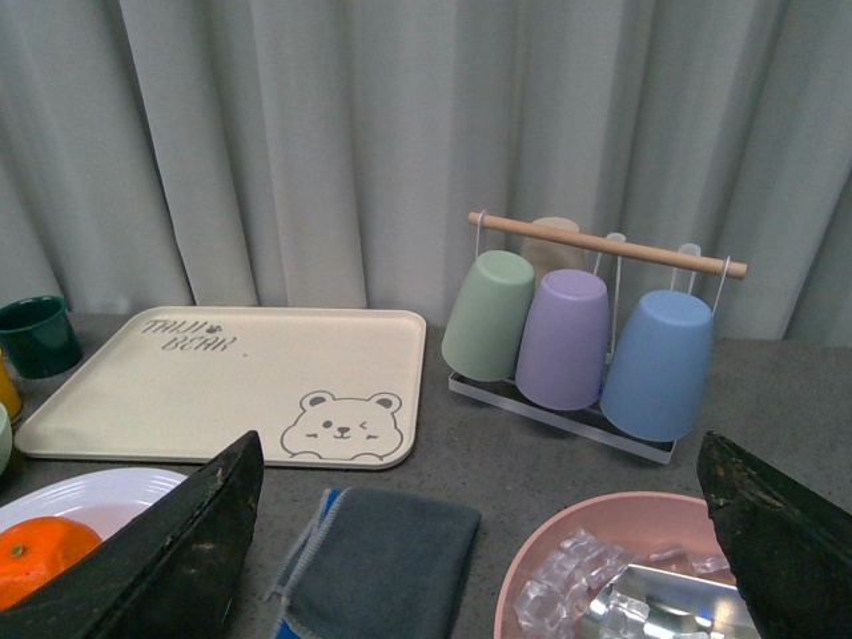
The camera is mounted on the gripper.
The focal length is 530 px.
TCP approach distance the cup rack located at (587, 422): 315 mm
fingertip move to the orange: 259 mm left, 227 mm down and 148 mm forward
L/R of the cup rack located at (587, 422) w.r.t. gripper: right
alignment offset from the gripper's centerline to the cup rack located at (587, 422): 144 mm right and 262 mm down
